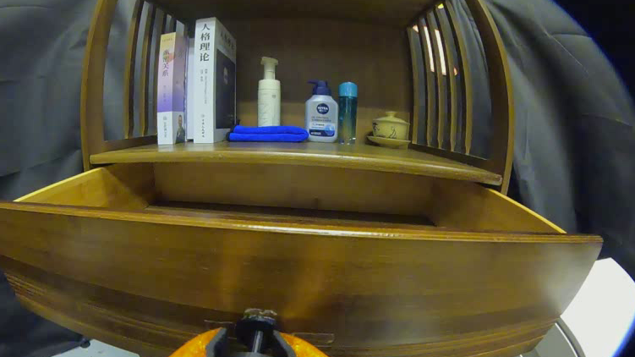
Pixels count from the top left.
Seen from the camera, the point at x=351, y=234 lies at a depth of 12cm.
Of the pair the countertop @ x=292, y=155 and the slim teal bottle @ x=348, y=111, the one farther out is the slim teal bottle.
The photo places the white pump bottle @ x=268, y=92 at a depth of 51cm.
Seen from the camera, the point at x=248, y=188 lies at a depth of 43cm.
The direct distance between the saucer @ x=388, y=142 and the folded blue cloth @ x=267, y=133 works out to 24cm.
